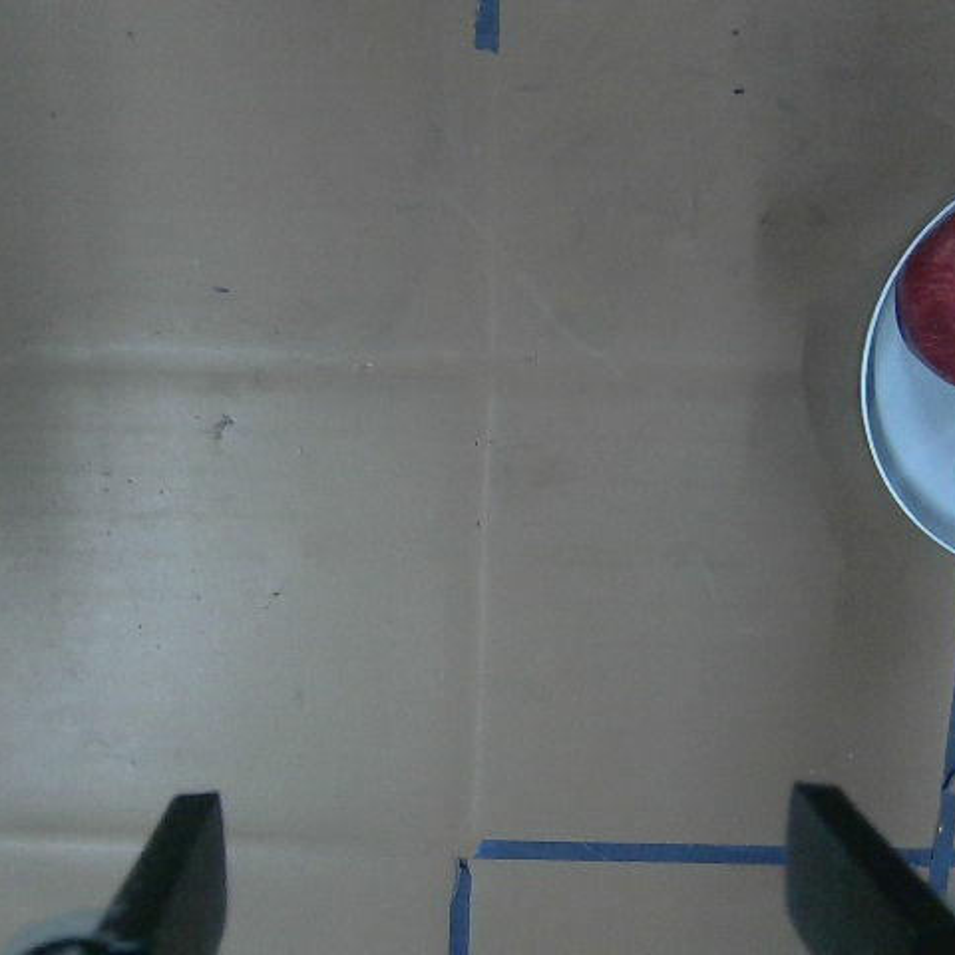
Measured in the wrist cam image, the plate at (894, 438)'s vertical distance from the end effector's aim line is 52 millimeters up.
The fingertips would come level with the plate at (894, 438) after a forward move of 255 millimeters.
The horizontal offset in the image from the tool tip to the plate at (894, 438) is 193 millimeters to the right.
